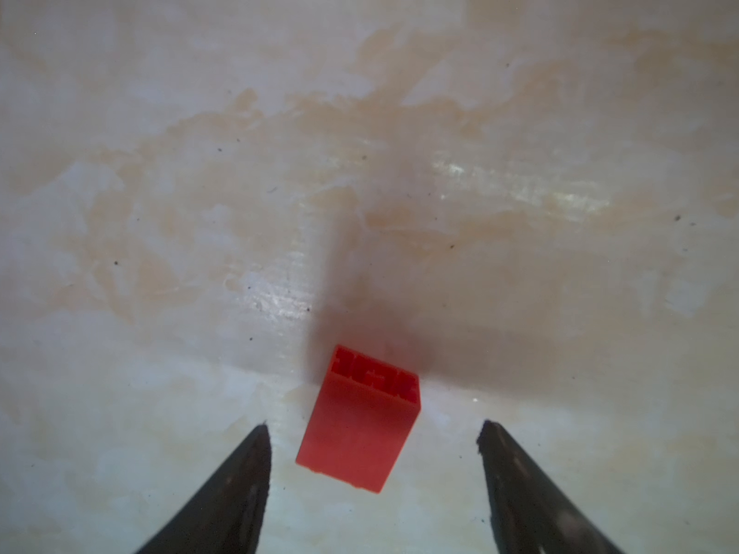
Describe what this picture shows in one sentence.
A red block with a partly hollow end lies on a cream and tan mottled surface, with two dark gripper fingers open on either side of it.
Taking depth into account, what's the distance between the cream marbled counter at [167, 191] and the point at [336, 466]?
~4.0 inches
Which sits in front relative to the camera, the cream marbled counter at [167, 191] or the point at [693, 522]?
The cream marbled counter at [167, 191]
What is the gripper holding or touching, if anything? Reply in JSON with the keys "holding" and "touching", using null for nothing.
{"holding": null, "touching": null}
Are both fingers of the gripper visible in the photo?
Yes, both gripper fingers can be seen at the bottom edge.
